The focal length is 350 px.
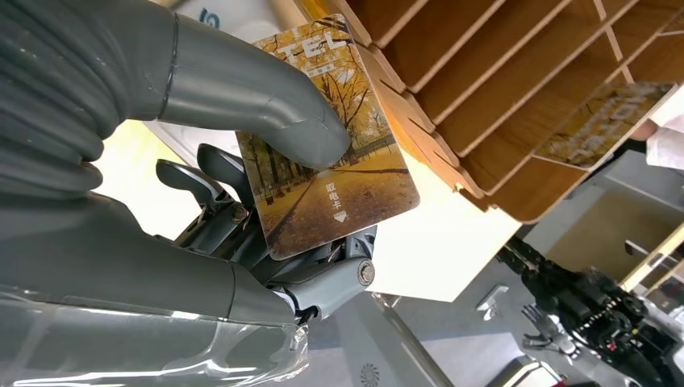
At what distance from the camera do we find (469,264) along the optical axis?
0.60 metres
